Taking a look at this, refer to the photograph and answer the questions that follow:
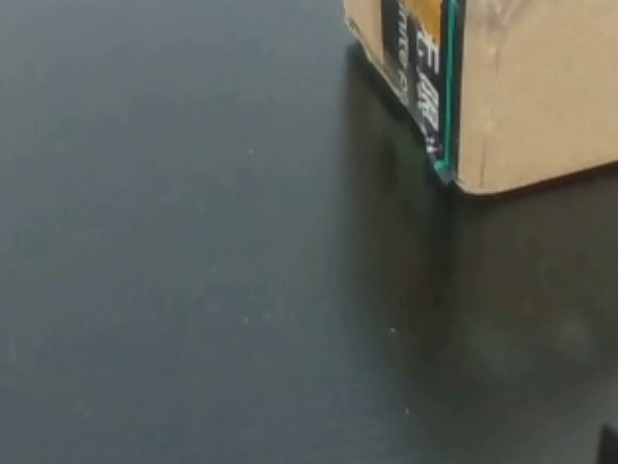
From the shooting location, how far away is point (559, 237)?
13.15 inches

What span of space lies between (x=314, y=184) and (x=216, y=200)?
3.0cm

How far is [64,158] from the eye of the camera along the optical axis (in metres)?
0.369

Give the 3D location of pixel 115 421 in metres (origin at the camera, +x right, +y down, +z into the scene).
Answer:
(-0.047, 0.046, 0.287)

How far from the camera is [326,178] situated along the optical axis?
1.175 feet

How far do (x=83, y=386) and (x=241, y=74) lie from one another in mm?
145

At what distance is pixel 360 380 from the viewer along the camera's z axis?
29.5 centimetres

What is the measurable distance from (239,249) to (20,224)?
66 mm

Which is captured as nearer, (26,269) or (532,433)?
(532,433)

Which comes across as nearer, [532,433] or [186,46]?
[532,433]

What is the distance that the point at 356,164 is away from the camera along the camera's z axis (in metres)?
0.363

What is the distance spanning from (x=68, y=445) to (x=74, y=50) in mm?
182

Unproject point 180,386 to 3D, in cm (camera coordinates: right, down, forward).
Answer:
(-3.2, 3.8, 29.5)

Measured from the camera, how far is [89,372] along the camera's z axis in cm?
30.0

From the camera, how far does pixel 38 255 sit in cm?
33.4

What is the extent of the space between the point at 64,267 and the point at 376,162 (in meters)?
0.099

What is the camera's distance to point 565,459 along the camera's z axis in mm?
275

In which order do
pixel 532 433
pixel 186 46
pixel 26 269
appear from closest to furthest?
pixel 532 433 < pixel 26 269 < pixel 186 46

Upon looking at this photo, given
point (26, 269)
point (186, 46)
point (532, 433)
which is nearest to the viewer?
point (532, 433)

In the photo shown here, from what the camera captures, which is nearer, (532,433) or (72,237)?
(532,433)

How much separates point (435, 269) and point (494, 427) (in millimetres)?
56

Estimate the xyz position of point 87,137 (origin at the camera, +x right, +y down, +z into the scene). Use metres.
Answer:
(-0.070, -0.030, 0.378)

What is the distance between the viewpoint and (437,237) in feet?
1.101
